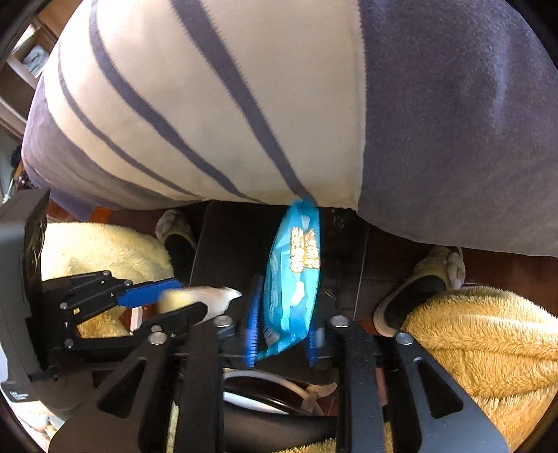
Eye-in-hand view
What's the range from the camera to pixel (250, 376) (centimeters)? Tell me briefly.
The picture puts pixel (250, 376) at a depth of 33.4 centimetres.
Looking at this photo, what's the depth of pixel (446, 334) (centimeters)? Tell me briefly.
Pixel (446, 334) has a depth from the camera of 16.3 centimetres.
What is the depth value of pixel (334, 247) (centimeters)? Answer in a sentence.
The estimated depth of pixel (334, 247) from the camera is 21.4 centimetres.
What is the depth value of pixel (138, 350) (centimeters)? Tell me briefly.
The distance from the camera to pixel (138, 350) is 5.2 centimetres.
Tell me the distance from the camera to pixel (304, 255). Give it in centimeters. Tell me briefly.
Along the camera's viewing axis, pixel (304, 255) is 9.5 centimetres out.
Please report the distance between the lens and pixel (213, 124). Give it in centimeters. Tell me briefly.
Pixel (213, 124) appears at a camera distance of 8.8 centimetres.
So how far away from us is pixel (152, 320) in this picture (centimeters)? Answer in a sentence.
Seen from the camera, pixel (152, 320) lies at a depth of 11.3 centimetres.
